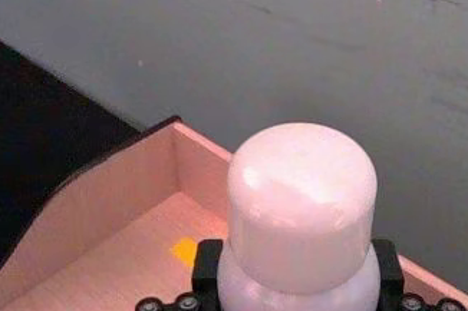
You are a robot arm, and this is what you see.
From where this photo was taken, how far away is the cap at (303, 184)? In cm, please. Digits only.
12.1
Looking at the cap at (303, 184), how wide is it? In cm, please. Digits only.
3.1
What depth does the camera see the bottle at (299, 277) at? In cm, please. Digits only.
12.4
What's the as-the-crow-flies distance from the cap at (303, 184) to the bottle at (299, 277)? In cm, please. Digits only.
2.2
